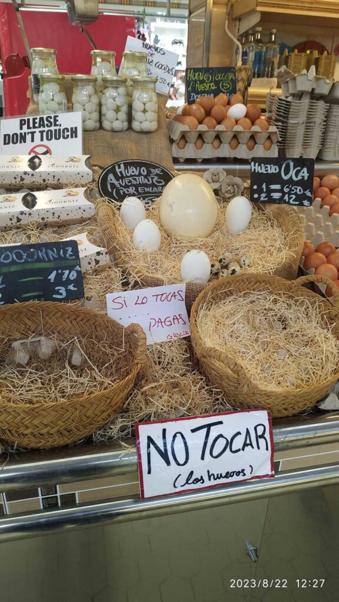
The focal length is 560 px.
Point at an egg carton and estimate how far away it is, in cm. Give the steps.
Position in the image: (220, 132)
Opposite edges: (168, 131), (278, 134)
Size in pixels = sqrt((278 - 168)**2 + (134 - 131)**2) = 110 px
True size ~ 30.0 cm
Distance from the camera = focal length * true size / size in pixels = 560 * 30.0 / 110 = 152.7 cm
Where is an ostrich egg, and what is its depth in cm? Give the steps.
Position in the image: (188, 207)
Opposite edges: (186, 173), (190, 240)
Size in pixels = sqrt((190 - 186)**2 + (240 - 173)**2) = 67 px
True size ~ 14.7 cm
Distance from the camera = focal length * true size / size in pixels = 560 * 14.7 / 67 = 122.9 cm
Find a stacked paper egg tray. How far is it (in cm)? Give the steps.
Position in the image: (225, 142)
Opposite edges: (170, 141), (276, 142)
Size in pixels = sqrt((276 - 170)**2 + (142 - 141)**2) = 106 px
True size ~ 29.3 cm
Distance from the camera = focal length * true size / size in pixels = 560 * 29.3 / 106 = 154.8 cm
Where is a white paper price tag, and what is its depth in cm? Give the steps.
Position in the image: (203, 452)
Opposite edges: (139, 462), (272, 439)
Size in pixels = sqrt((272 - 139)**2 + (462 - 439)**2) = 135 px
True size ~ 21.3 cm
Distance from the camera = focal length * true size / size in pixels = 560 * 21.3 / 135 = 88.4 cm
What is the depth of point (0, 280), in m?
0.955
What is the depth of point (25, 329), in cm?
100.0
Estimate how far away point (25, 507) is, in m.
0.899
